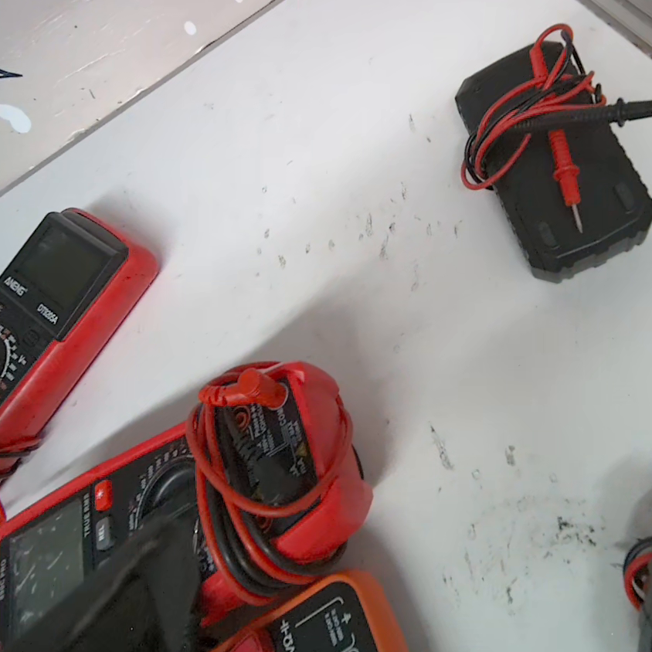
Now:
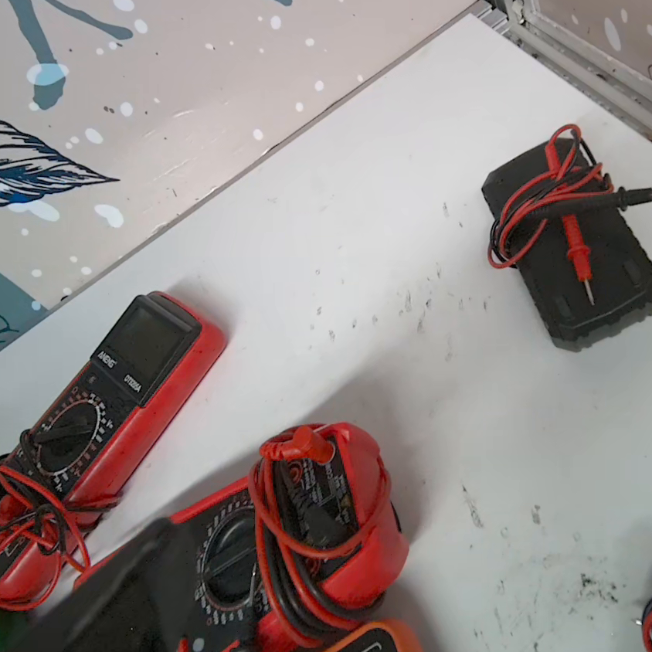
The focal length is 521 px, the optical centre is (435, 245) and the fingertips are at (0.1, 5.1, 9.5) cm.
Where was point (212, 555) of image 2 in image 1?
[147, 510]
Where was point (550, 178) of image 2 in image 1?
[536, 86]
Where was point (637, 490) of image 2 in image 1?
[620, 429]
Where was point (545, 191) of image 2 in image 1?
[529, 101]
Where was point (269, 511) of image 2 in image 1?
[211, 463]
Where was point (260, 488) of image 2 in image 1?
[201, 437]
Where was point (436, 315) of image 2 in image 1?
[400, 240]
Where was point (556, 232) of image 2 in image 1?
[541, 149]
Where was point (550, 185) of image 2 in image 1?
[536, 94]
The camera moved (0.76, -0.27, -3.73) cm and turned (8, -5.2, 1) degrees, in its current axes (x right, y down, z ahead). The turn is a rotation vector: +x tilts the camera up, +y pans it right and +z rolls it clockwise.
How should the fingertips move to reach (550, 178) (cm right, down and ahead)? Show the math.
In image 1: (536, 86)
Lens distortion: small
Corrected for the turn = (536, 86) rotated by (-8, 5.2, -1) degrees = (580, 158)
Disparity in x = 580 − 550 = 30 px
Pixels from centre = 580 − 435 = 145 px
Depth = (focal length × move right − pixels from centre × move ahead) ÷ disparity = (521 × 0.76 − 145 × (-3.73)) ÷ 30 = (395.96 − (-540.85)) ÷ 30 = 936.81 ÷ 30 = 31.2 cm
Right of the camera ≈ 6.9 cm
Down from the camera ≈ -3.8 cm
From the fingertips = (right, down, depth) − fingertips = (6.9, -3.8, 31.2) − (0.1, 5.1, 9.5) = (6.8, -8.9, 21.7) cm
Is that point where the fingertips would close? no
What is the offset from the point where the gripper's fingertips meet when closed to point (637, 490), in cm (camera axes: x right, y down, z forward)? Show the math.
In image 1: (620, 429)
Lens distortion: small
Corrected for the turn = (620, 429) rotated by (-8, 5.2, -1) degrees = (693, 521)
Disparity in x = 693 − 637 = 56 px
Pixels from centre = 693 − 435 = 258 px
Depth = (focal length × move right − pixels from centre × move ahead) ÷ disparity = (521 × 0.76 − 258 × (-3.73)) ÷ 56 = (395.96 − (-962.34)) ÷ 56 = 1358.3 ÷ 56 = 24.3 cm
Right of the camera ≈ 9.4 cm
Down from the camera ≈ 10.6 cm
From the fingertips = (right, down, depth) − fingertips = (9.4, 10.6, 24.3) − (0.1, 5.1, 9.5) = (9.3, 5.5, 14.8) cm
Is that point where the fingertips would close? no
